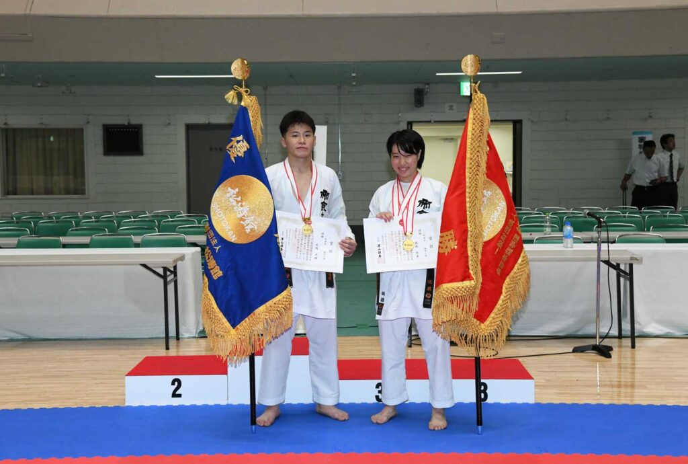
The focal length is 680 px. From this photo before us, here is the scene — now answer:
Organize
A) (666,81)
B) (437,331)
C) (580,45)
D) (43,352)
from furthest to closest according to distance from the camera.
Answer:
(666,81) > (580,45) > (43,352) > (437,331)

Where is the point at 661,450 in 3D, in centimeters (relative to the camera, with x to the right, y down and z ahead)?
(145, 99, 309)

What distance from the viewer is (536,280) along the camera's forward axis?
19.3ft

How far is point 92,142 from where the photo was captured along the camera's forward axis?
1467 cm

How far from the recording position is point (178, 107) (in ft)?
48.3

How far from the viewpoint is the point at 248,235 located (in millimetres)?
3334

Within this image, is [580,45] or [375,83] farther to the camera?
[375,83]

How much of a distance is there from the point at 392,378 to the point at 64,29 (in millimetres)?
9857

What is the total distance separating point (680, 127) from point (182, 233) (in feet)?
37.1

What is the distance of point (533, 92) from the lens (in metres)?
14.6

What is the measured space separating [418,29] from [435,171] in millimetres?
6520

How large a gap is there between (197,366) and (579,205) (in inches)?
485

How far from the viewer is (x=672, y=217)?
27.8 feet

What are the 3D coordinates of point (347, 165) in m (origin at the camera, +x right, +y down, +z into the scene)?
(0.07, -1.44, 14.78)

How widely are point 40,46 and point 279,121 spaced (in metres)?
5.01

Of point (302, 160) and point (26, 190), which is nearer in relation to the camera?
point (302, 160)

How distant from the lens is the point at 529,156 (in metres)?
14.6

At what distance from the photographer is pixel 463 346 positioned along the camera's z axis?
129 inches

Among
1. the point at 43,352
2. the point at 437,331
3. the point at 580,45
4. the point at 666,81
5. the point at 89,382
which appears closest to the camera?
the point at 437,331

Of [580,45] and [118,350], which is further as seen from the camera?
[580,45]

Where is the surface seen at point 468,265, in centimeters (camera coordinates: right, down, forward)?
(58, 16, 318)

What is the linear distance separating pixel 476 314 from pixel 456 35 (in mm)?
8726

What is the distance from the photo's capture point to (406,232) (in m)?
3.41
